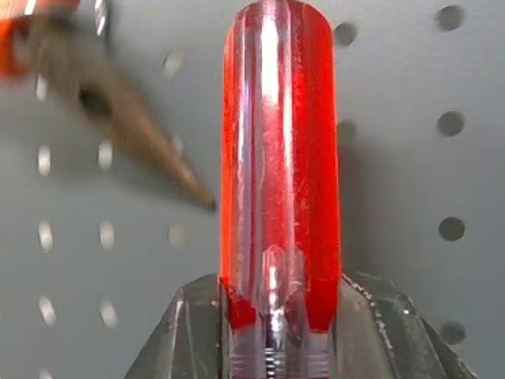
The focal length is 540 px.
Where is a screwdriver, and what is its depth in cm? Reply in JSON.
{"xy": [278, 193], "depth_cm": 9.6}
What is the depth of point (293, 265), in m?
0.093
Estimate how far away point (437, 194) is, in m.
0.128
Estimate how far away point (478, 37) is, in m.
0.123
